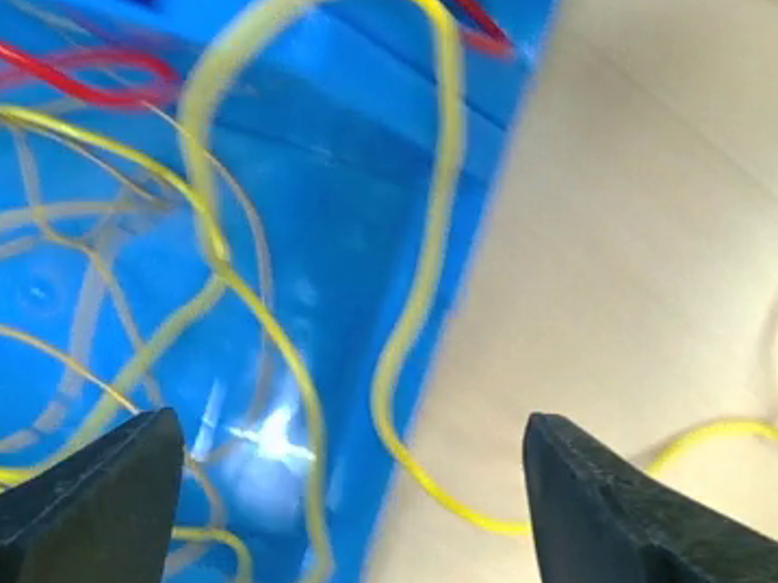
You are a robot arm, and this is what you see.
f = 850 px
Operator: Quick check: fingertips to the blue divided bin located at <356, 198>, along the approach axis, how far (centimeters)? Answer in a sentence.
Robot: In the gripper's forward direction, the gap from the tips to the blue divided bin located at <356, 198> measures 10.2 cm.
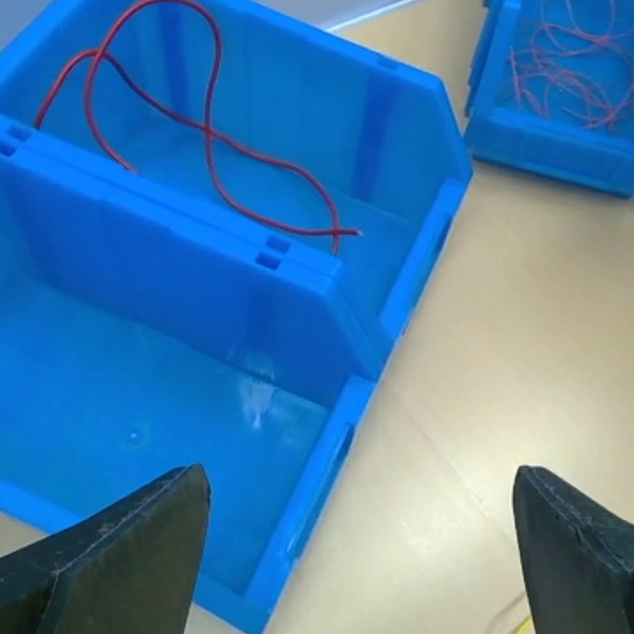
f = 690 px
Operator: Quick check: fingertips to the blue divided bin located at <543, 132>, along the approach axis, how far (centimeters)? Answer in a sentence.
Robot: In the gripper's forward direction, the gap from the tips to the blue divided bin located at <543, 132> measures 34.6 cm.
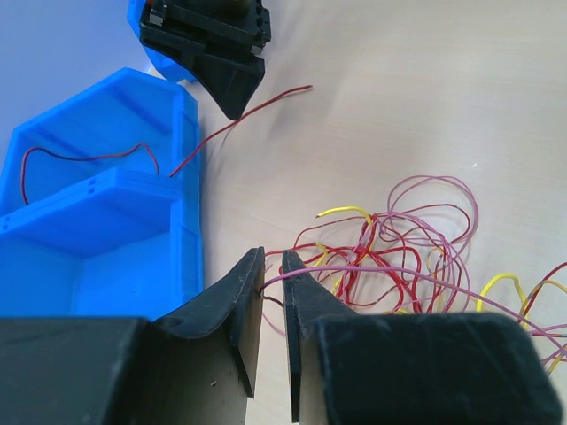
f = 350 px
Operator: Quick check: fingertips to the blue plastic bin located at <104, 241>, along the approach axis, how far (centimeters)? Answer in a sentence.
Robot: In the gripper's forward direction, the gap from the tips to the blue plastic bin located at <104, 241> measures 16.8 cm.
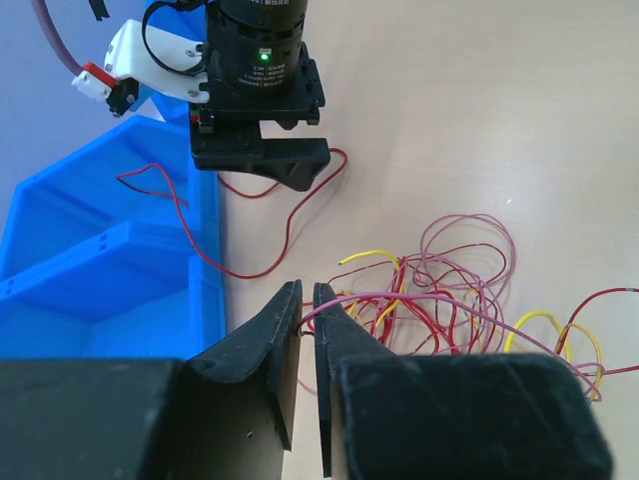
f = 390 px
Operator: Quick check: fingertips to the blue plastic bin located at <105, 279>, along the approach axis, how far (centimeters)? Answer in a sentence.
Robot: In the gripper's forward direction, the gap from the tips to the blue plastic bin located at <105, 279> measures 14.1 cm.
